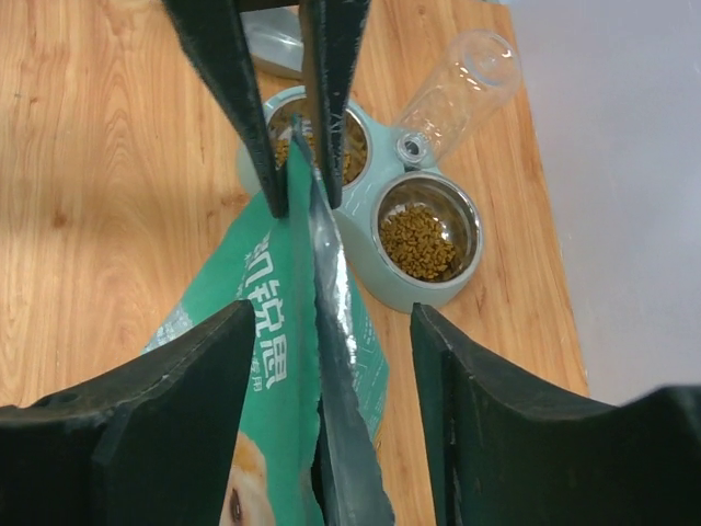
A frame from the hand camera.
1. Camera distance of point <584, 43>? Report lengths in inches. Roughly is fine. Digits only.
23
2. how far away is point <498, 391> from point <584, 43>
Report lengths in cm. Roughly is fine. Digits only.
64
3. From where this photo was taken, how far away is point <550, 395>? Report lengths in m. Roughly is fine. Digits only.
0.08
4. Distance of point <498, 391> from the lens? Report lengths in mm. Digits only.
77
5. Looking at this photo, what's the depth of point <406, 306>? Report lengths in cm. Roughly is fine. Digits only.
52
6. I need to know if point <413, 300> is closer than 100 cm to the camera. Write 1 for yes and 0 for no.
1
